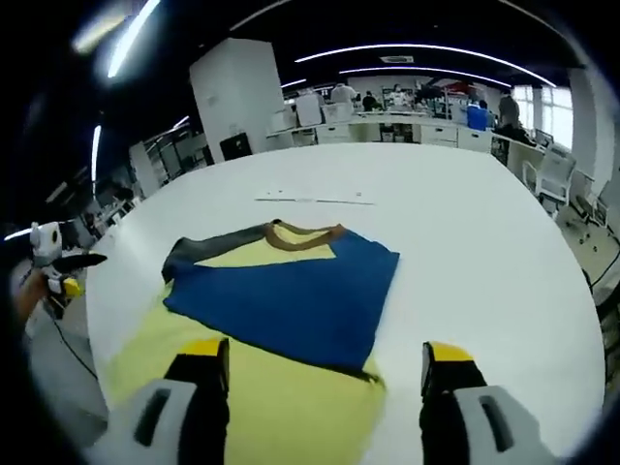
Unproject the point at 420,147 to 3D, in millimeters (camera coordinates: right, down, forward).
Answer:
(412, -414, 696)

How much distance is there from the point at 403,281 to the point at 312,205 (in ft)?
0.836

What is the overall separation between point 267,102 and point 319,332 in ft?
11.022

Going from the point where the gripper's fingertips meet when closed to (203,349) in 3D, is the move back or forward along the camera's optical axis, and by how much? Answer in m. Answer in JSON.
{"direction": "back", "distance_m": 0.045}

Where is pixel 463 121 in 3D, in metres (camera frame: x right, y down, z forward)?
(1.702, -1.512, 1.638)

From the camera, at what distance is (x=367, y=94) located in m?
4.625

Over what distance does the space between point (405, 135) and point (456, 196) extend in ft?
14.673

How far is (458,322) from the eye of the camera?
6.47 inches

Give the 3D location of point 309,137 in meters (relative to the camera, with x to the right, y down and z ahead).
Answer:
(-0.192, -1.869, 3.074)

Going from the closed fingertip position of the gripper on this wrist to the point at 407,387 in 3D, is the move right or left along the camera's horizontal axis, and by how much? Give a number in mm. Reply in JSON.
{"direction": "right", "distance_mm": 61}

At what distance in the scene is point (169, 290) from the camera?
0.895 ft

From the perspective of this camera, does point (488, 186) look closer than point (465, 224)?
No

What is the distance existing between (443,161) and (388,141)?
4.179 metres

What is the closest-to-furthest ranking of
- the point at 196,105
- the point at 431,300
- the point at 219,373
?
the point at 219,373 → the point at 431,300 → the point at 196,105

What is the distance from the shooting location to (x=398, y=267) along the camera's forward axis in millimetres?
240

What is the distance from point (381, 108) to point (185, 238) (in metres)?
5.832

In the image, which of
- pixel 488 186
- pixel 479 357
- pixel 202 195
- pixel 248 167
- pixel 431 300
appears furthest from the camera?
pixel 248 167

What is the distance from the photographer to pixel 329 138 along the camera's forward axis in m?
2.065

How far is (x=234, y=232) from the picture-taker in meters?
0.379

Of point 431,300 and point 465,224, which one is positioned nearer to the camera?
point 431,300

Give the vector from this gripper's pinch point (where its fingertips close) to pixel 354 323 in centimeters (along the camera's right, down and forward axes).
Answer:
(2.1, 1.7, 5.9)

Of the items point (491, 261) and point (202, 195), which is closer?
point (491, 261)

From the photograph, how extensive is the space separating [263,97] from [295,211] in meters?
3.083

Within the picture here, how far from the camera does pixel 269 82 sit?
7.851ft

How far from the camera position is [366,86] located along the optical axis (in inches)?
178.44

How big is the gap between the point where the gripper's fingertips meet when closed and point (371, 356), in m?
0.061

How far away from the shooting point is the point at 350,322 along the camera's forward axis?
18.9 centimetres
